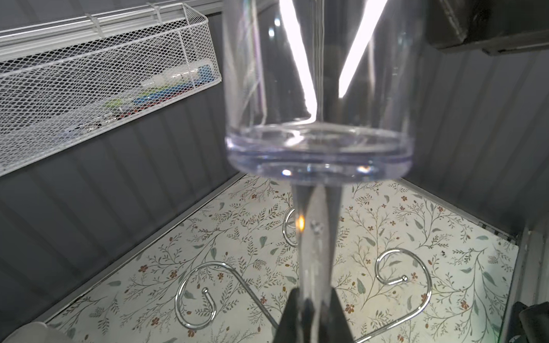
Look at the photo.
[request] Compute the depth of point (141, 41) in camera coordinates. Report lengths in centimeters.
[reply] 40.3 cm
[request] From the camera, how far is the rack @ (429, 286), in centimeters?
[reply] 52.3 cm
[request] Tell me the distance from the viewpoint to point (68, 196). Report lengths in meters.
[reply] 0.569 m
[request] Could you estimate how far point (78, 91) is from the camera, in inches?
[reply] 16.0 in
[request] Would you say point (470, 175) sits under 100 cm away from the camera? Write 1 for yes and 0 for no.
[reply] 1
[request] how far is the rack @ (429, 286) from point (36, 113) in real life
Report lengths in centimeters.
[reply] 71.9 cm
